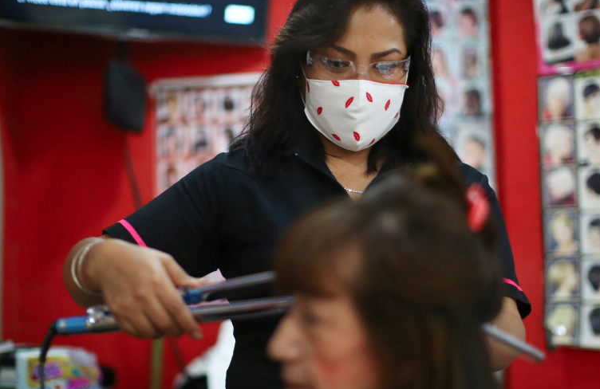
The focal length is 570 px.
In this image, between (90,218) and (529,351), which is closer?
(529,351)

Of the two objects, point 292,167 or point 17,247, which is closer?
point 292,167

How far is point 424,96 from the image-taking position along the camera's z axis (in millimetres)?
1192

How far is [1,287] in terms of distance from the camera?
2.55 metres

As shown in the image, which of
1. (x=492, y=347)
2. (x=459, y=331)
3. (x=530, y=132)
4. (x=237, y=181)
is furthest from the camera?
(x=530, y=132)

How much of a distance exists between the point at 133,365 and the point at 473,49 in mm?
2235

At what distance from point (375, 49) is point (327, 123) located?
165 mm

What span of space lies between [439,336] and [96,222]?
254 centimetres

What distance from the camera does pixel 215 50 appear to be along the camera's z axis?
2.88 m

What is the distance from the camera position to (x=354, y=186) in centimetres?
108

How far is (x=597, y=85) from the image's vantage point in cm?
236

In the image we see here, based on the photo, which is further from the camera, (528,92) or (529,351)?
(528,92)

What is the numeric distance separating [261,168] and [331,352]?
1.71ft

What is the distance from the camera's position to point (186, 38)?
2695 mm

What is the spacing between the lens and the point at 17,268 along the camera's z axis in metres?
2.78

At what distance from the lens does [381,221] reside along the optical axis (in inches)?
22.6

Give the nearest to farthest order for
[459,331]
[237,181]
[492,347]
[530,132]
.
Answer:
[459,331] < [492,347] < [237,181] < [530,132]

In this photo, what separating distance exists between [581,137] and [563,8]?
0.55 meters

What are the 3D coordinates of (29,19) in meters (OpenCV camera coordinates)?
(-1.17, -0.75, 2.49)

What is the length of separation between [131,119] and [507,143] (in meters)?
1.72

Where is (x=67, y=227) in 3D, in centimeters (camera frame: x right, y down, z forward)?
(-115, 16, 282)

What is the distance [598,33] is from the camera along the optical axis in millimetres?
2369

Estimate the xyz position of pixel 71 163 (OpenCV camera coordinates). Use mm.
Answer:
(-1135, -152, 2841)
